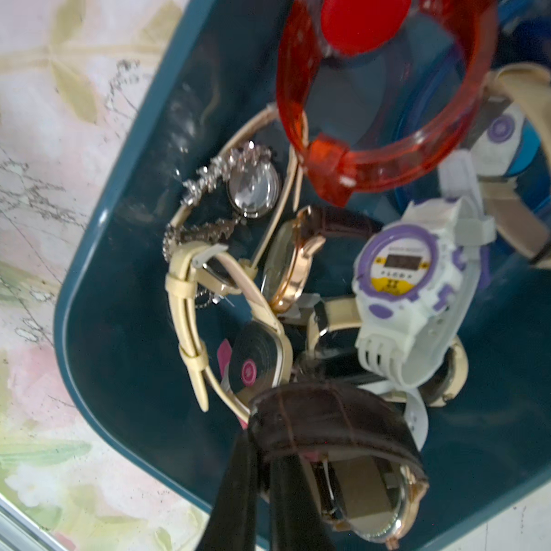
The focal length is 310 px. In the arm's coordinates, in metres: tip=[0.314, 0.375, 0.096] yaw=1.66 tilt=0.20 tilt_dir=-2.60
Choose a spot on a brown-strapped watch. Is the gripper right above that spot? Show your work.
Brown-strapped watch: pixel (331, 420)
Where the gripper would land: (267, 380)
Gap right in the image ≈ 0.020 m
Gap up in the image ≈ 0.013 m, after correcting for the viewing angle (in raw pixels, the point is below the landing spot)
Image right, in the arm's axes = (cos(yaw), sin(yaw)) = (cos(1.66), sin(1.66)) = (-0.089, 0.996)
Image up, in the arm's axes = (-sin(yaw), cos(yaw)) = (-0.996, -0.089)
Move = gap right × image right + gap up × image up = 0.020 × (-0.089, 0.996) + 0.013 × (-0.996, -0.089) = (-0.015, 0.019) m
Target = tip + move = (0.314, 0.375) + (-0.015, 0.019) = (0.299, 0.394) m
Length of the move = √((-0.015)² + 0.019²) = 0.024 m
Lined up (within 0.02 m)? 0.024 ≥ 0.02, so no
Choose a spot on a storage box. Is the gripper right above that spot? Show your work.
Storage box: pixel (117, 286)
Where the gripper would land: (267, 380)
Gap right in the image ≈ -0.062 m
Gap up in the image ≈ 0.033 m
Image right, in the arm's axes = (cos(yaw), sin(yaw)) = (cos(1.66), sin(1.66)) = (-0.089, 0.996)
Image up, in the arm's axes = (-sin(yaw), cos(yaw)) = (-0.996, -0.089)
Move = gap right × image right + gap up × image up = -0.062 × (-0.089, 0.996) + 0.033 × (-0.996, -0.089) = (-0.027, -0.065) m
Target = tip + move = (0.314, 0.375) + (-0.027, -0.065) = (0.287, 0.310) m
Length of the move = √((-0.027)² + (-0.065)²) = 0.070 m
Lined up (within 0.02 m)? 0.070 ≥ 0.02, so no
